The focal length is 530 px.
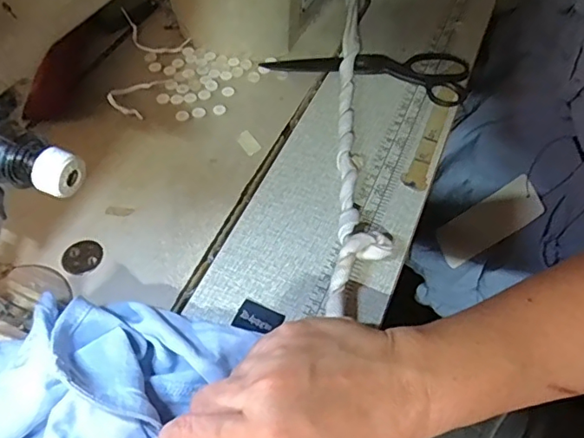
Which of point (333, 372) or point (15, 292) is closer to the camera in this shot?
point (333, 372)

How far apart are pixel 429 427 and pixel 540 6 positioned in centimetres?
50.1

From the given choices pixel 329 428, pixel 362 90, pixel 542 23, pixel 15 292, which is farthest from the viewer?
pixel 542 23

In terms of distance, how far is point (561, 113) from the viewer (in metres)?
0.51

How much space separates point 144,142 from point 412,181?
20.0 centimetres

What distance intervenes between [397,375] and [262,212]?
0.497 feet

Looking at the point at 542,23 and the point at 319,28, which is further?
the point at 542,23

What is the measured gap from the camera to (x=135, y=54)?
1.499 feet

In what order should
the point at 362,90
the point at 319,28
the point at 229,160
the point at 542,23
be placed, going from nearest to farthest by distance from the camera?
the point at 229,160 < the point at 362,90 < the point at 319,28 < the point at 542,23

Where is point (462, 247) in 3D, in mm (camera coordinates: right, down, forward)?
(184, 31, 569)

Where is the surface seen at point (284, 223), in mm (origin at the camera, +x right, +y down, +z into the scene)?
(-5, 3, 361)

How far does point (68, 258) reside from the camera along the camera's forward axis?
346 mm

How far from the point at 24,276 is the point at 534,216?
43.9cm

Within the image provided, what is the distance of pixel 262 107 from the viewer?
0.42 metres

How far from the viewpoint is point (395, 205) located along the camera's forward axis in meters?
0.37

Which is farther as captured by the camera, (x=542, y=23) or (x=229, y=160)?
(x=542, y=23)

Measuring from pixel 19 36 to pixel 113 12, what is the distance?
0.29 metres

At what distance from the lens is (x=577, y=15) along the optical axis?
1.639 ft

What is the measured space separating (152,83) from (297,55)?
125 millimetres

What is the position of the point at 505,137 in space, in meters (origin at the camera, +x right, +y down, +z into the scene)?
(0.221, -0.084, 0.539)

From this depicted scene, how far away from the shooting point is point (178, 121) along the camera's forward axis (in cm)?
41.3

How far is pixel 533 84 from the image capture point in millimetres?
521

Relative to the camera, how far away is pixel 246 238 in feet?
1.16
